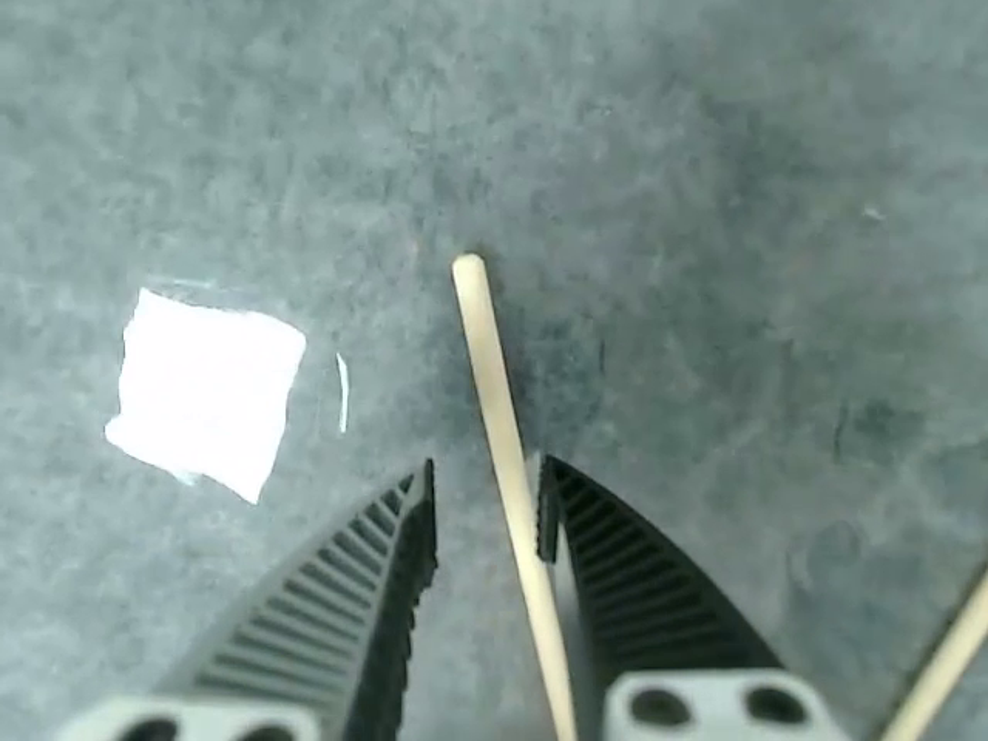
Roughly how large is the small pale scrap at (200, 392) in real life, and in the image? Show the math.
True size ~ 3.5 cm
Edges: (179, 479), (221, 310)
Size in the image = sqrt((221 - 179)**2 + (479 - 310)**2) = 174 px
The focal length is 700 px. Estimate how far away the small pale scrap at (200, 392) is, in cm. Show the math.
Distance = focal length * true size / size in the image = 700 * 3.5 / 174 = 14.1 cm
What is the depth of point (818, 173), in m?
0.128
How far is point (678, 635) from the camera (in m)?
0.084
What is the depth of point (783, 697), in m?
0.074
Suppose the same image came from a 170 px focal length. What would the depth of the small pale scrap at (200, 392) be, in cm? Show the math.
Distance = focal length * true size / size in the image = 170 * 3.5 / 174 = 3.4 cm
